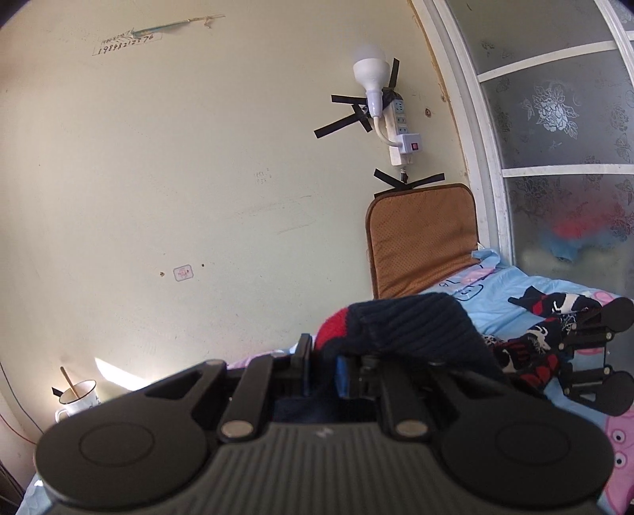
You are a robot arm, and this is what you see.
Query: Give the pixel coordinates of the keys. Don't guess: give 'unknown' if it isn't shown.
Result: unknown
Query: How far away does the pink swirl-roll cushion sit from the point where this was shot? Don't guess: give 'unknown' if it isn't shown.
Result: unknown
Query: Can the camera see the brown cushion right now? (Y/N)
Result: Y
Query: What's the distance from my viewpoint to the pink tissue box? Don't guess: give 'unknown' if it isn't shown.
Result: unknown
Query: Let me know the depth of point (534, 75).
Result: Estimated at 17.9 inches.
